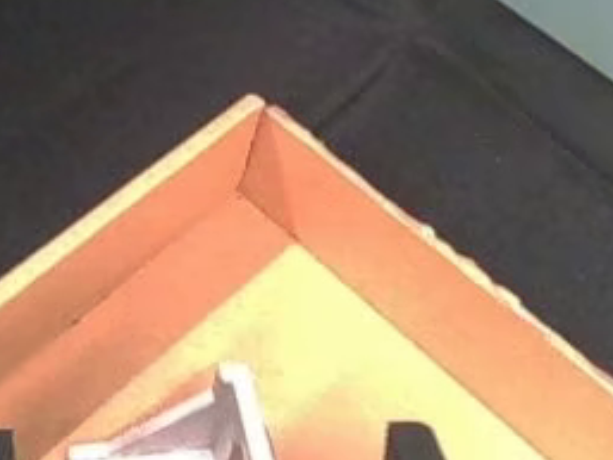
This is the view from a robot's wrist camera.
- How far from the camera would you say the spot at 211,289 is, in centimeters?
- 26 centimeters
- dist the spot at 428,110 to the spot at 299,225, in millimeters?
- 73 millimeters
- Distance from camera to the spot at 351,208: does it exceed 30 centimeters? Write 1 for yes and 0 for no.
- 0
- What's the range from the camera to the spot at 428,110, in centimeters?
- 32 centimeters
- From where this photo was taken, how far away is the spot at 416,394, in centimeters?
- 27 centimeters
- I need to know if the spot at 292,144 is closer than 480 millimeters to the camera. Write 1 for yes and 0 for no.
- 1
